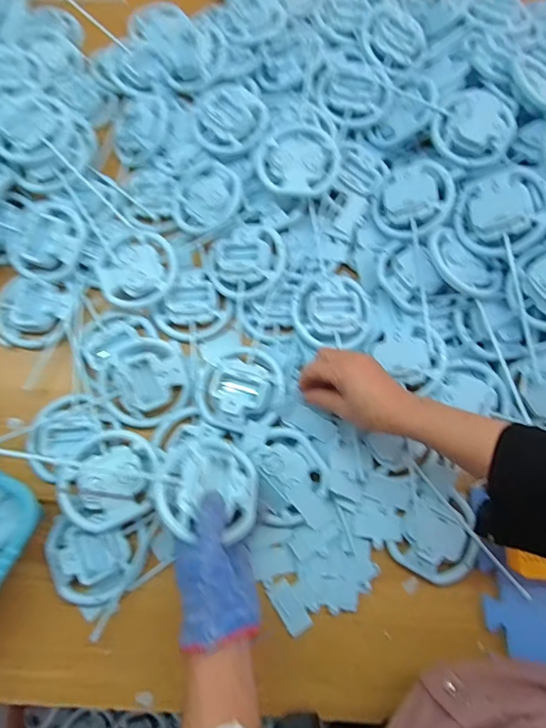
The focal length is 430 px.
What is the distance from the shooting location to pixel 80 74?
2.240 feet

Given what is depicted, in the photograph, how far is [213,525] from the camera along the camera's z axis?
15.65 inches

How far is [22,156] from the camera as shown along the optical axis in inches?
23.26

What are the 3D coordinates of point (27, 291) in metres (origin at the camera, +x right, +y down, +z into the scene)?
(-0.317, -0.096, 0.573)

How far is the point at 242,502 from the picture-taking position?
442 mm

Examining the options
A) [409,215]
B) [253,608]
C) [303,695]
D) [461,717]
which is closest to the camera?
[461,717]

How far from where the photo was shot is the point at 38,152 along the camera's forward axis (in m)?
0.585

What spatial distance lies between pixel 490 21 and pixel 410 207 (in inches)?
14.01

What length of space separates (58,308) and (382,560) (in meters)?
0.501

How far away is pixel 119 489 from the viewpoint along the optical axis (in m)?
0.489

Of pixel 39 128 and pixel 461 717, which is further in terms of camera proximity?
pixel 39 128

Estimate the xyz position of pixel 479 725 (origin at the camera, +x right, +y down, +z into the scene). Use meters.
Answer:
(0.151, 0.261, 0.324)

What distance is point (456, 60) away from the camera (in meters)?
0.590

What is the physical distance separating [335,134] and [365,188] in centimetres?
8.6

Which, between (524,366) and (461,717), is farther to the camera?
(524,366)

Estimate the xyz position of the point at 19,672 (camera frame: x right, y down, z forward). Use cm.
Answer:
(-26.3, 31.9, 48.8)

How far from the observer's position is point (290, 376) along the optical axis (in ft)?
1.733

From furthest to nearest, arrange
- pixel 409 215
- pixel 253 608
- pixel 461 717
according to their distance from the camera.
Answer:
pixel 409 215 → pixel 253 608 → pixel 461 717

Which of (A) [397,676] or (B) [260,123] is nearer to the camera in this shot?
(A) [397,676]

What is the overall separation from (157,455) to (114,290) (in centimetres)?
21.6

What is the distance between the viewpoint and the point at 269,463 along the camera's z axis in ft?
1.615

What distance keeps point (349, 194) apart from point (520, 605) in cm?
53.2

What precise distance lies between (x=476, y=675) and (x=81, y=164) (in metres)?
0.732
